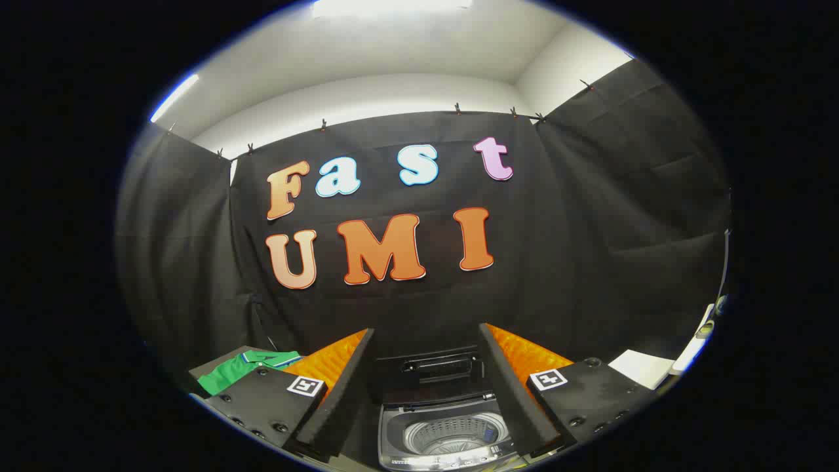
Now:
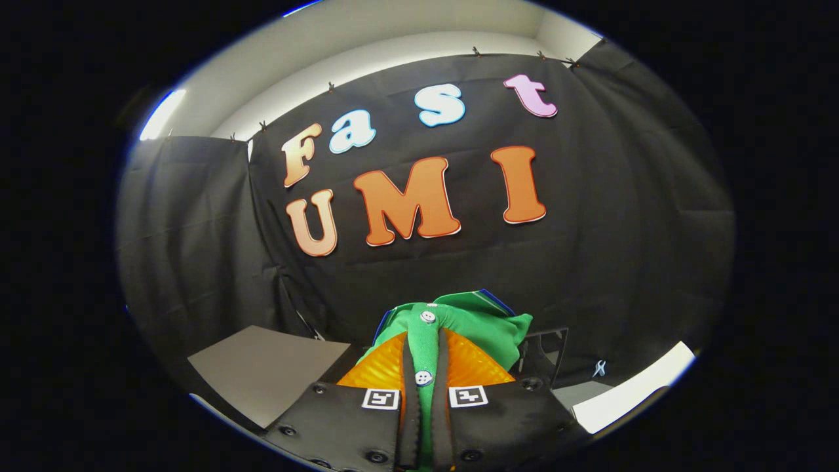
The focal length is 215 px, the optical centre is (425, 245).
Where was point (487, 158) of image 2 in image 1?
[451, 217]
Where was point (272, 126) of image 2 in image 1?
[259, 151]
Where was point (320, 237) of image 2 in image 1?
[299, 272]
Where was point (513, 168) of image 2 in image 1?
[470, 226]
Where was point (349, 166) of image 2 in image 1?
[333, 211]
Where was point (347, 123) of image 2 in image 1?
[335, 169]
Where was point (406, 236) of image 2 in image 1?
[380, 278]
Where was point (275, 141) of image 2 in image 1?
[261, 169]
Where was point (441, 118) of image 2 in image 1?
[417, 179]
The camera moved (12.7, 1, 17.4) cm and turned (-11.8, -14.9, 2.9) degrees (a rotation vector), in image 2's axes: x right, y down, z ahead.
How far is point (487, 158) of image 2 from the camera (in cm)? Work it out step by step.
Match in image 1: (451, 217)
Lens distortion: too large to triangulate
Estimated depth ≈ 73.0 cm
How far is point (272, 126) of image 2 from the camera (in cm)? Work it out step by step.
Match in image 1: (259, 151)
Lens distortion: too large to triangulate
Estimated depth ≈ 97.0 cm
